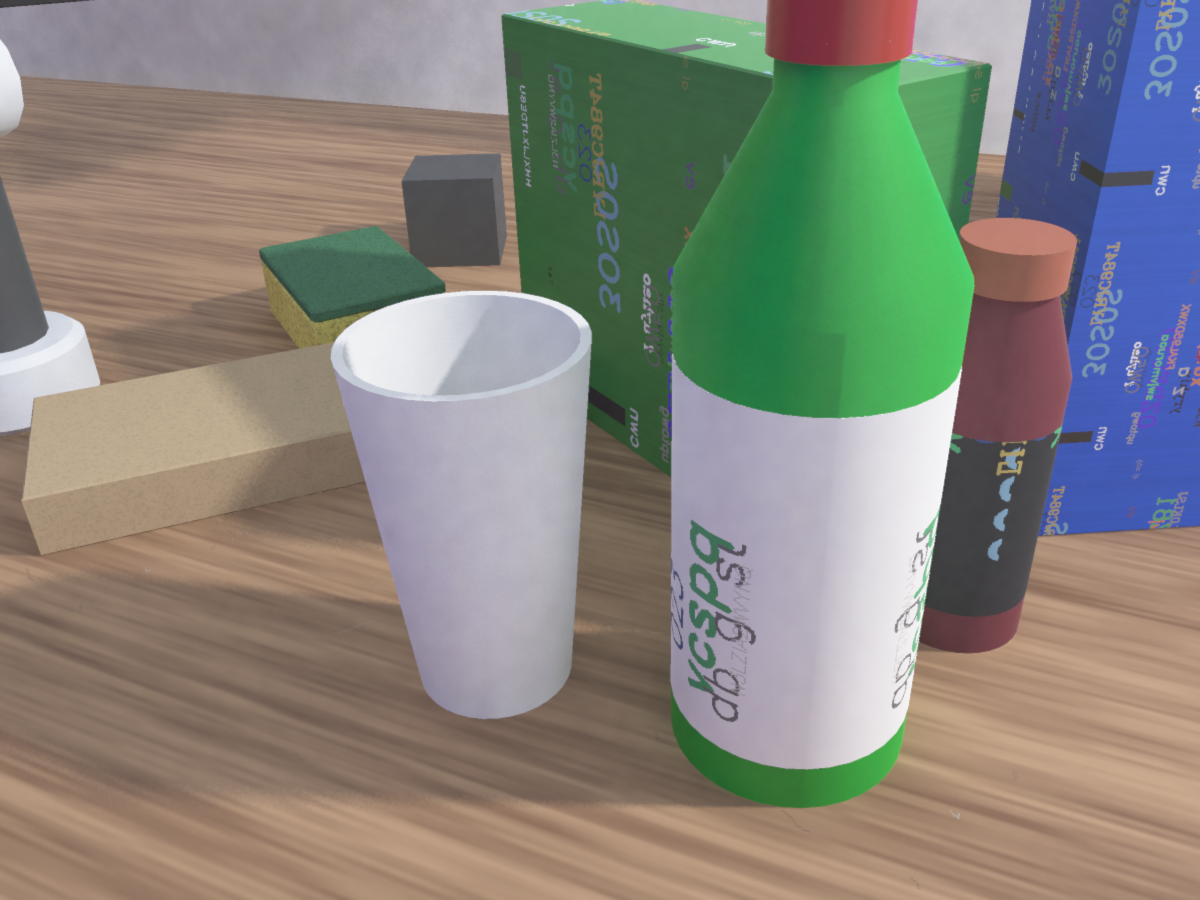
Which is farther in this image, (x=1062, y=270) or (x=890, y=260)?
(x=1062, y=270)

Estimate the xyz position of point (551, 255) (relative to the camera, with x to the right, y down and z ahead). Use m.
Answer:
(-0.021, -0.084, 0.459)

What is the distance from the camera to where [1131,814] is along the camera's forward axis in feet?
0.930

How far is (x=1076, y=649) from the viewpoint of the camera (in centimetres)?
33.9

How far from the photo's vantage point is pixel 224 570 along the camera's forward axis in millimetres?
389

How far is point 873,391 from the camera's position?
0.737ft

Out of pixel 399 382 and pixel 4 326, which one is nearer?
pixel 399 382

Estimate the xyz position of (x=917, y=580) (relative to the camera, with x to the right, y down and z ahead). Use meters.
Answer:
(0.078, 0.032, 0.263)

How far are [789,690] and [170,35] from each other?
1.139 metres

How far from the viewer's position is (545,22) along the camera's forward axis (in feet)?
1.343

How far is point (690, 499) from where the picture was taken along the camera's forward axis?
0.853ft

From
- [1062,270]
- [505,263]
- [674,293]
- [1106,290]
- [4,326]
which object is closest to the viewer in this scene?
[674,293]

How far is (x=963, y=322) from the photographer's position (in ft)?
0.763

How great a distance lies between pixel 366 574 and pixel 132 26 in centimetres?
102.5

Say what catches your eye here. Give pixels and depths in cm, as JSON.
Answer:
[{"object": "cup", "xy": [476, 484], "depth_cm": 26.9}, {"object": "sponge", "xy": [340, 281], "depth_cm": 53.1}]

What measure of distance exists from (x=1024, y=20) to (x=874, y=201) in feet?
2.314

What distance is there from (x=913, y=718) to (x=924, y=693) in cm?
1.2

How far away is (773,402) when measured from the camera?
22.9cm
